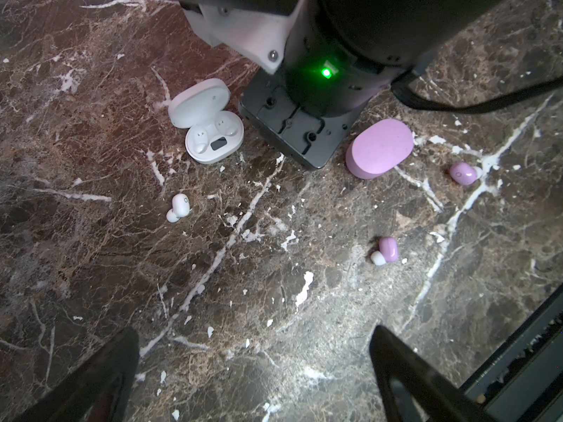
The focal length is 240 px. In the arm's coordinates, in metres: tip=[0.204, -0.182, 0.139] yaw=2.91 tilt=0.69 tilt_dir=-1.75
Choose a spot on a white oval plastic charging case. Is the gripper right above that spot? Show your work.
White oval plastic charging case: at (196, 107)
Where the gripper would land: (255, 294)
Gap right in the picture: about -0.051 m
Gap up in the picture: about 0.154 m
Picture right, in the arm's axes = (cos(yaw), sin(yaw)) = (cos(2.91), sin(2.91)) = (-0.973, 0.230)
Picture up, in the arm's axes = (-sin(yaw), cos(yaw)) = (-0.230, -0.973)
Move = gap right * picture right + gap up * picture up = -0.051 * (-0.973, 0.230) + 0.154 * (-0.230, -0.973) = (0.014, -0.162) m
Target = tip + move = (0.204, -0.182) + (0.014, -0.162) = (0.218, -0.344) m
Length of the move = sqrt(0.014^2 + (-0.162)^2) = 0.163 m
Lined up (within 0.02 m)? 0.163 >= 0.02, so no
